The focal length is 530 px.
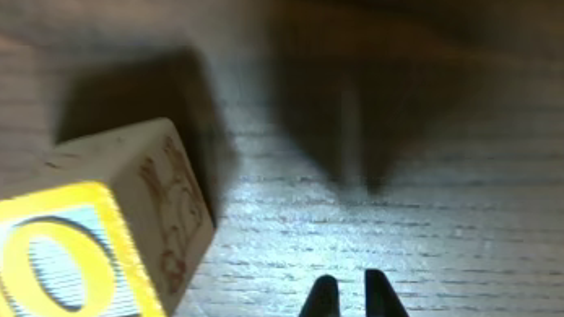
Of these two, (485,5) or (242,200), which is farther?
(242,200)

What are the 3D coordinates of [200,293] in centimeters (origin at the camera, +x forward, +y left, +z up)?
(12.7, 1.8, -3.1)

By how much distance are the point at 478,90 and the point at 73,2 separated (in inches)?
3.18

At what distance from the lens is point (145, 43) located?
0.348ft

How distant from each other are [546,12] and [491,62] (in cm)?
1.3

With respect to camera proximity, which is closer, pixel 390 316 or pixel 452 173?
pixel 390 316

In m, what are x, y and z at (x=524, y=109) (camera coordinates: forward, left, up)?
(0.099, -0.048, 0.010)

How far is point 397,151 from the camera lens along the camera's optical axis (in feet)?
0.350

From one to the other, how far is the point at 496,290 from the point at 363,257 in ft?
0.101

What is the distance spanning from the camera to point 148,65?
0.354 feet

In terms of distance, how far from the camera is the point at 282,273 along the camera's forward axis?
0.399 feet

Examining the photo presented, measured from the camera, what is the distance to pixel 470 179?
10.6 centimetres

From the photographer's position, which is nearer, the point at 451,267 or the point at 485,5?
the point at 485,5

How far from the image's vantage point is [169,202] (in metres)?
0.102

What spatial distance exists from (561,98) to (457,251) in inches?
1.53

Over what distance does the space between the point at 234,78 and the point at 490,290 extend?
7.2cm

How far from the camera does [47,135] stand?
4.62 inches

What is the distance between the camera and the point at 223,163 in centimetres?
11.3

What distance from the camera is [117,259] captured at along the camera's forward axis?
9.0 centimetres

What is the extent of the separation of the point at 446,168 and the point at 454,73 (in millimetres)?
20

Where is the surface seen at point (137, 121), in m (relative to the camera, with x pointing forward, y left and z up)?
(0.113, 0.030, 0.008)
